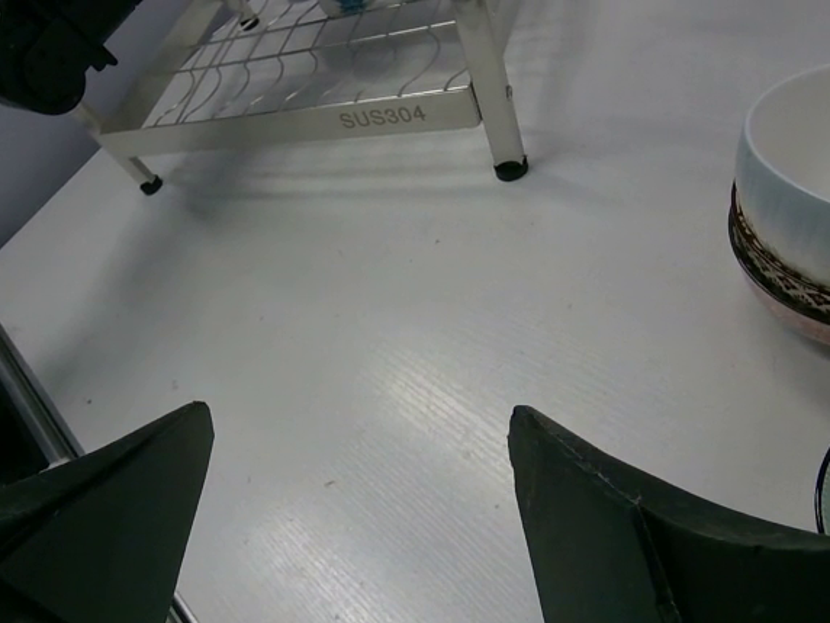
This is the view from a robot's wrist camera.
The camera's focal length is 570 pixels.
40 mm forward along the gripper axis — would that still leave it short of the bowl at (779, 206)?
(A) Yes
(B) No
A
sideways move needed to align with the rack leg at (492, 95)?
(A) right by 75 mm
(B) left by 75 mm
A
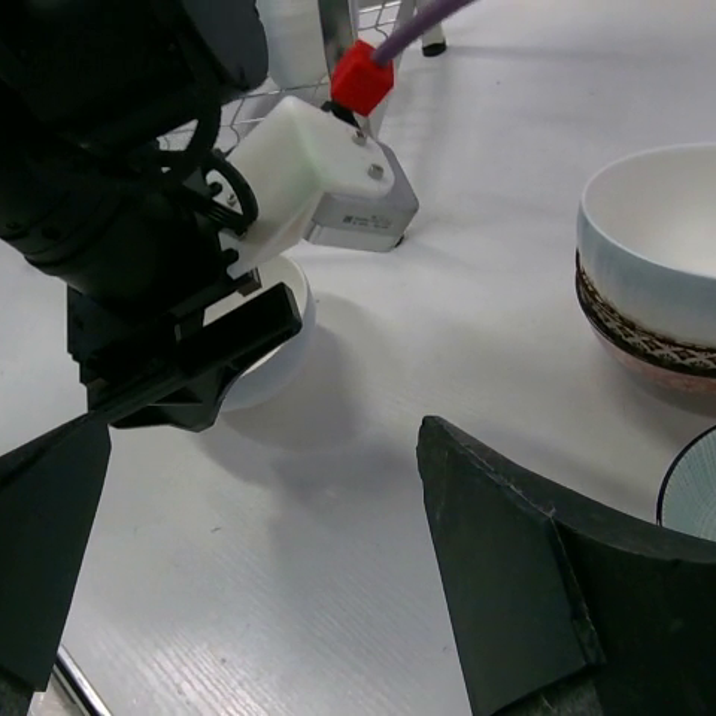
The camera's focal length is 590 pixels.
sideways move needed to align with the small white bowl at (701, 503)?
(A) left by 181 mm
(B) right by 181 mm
B
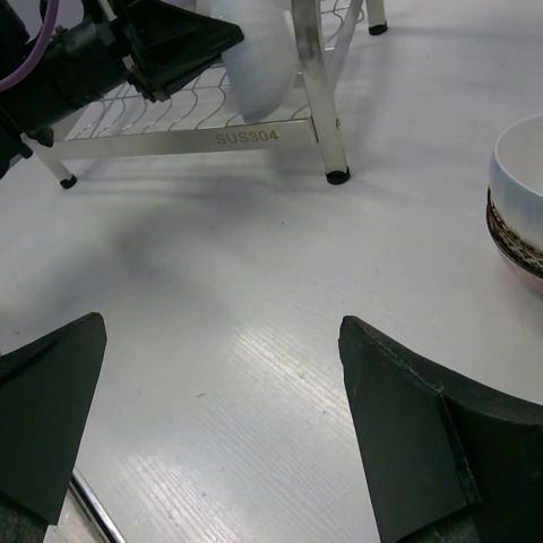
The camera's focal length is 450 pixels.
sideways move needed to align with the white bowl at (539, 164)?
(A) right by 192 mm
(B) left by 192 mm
A
